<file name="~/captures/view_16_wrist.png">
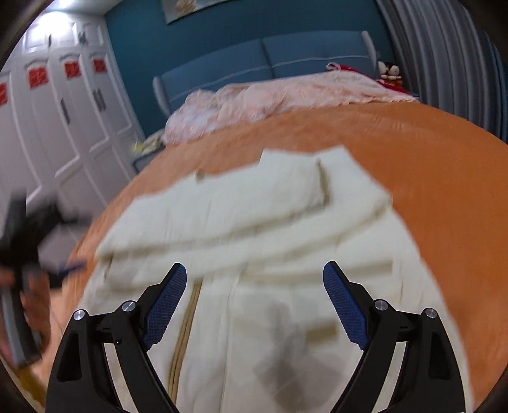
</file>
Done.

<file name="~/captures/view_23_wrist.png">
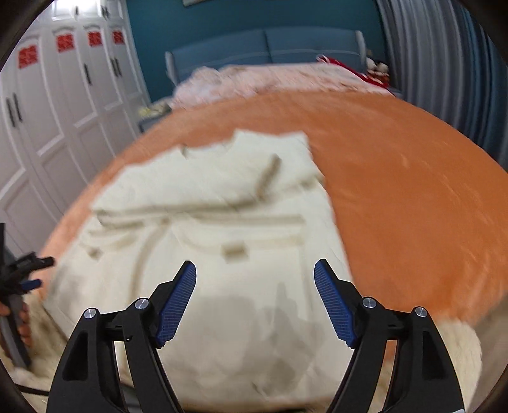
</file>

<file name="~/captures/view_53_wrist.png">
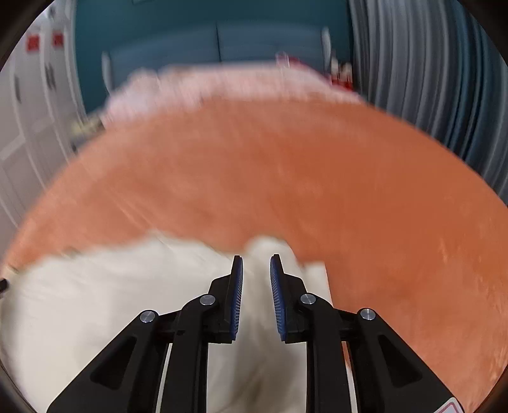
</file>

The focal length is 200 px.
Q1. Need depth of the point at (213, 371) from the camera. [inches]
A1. 5.0

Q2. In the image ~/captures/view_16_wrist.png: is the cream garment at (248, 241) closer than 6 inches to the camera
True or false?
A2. False.

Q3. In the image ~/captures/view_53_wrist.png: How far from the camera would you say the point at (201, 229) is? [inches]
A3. 10.2

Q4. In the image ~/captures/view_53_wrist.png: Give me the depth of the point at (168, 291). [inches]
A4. 7.3

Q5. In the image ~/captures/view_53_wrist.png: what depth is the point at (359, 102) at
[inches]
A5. 39.2

